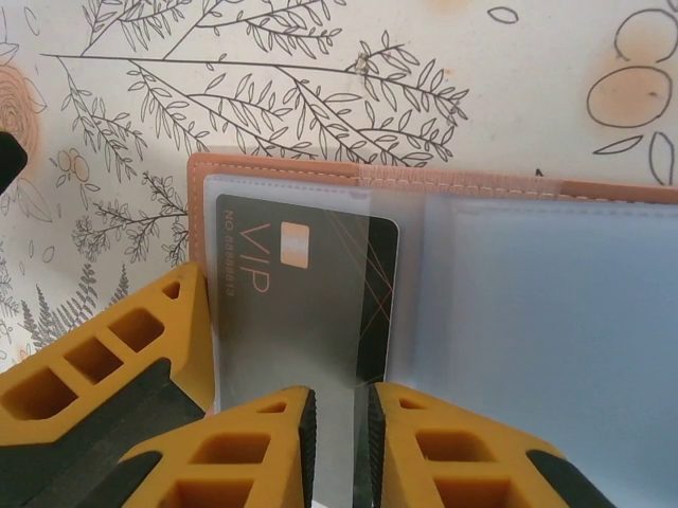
Q1. State whether the gripper appears to the left or right of the dark credit card at (x=286, y=307) in the photo. Return JSON.
A1. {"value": "right"}

Q2. I need the dark credit card at (x=286, y=307) at the card holder at (x=551, y=318). Do I move it left or right in the picture? Return JSON.
A2. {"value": "right"}

Q3. Up or down: which image direction moves the gripper toward the card holder at (x=551, y=318)? Return JSON.
A3. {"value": "up"}

Q4. do the fingertips undershoot the dark credit card at (x=286, y=307) when the gripper goes 47 millimeters forward? Return JSON.
A4. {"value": false}

